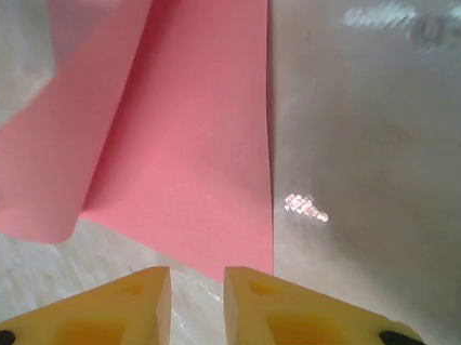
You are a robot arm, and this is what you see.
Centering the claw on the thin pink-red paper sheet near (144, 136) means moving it 1.7 centimetres to the left and 0.9 centimetres up.
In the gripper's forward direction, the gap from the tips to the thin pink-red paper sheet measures 5.4 centimetres.
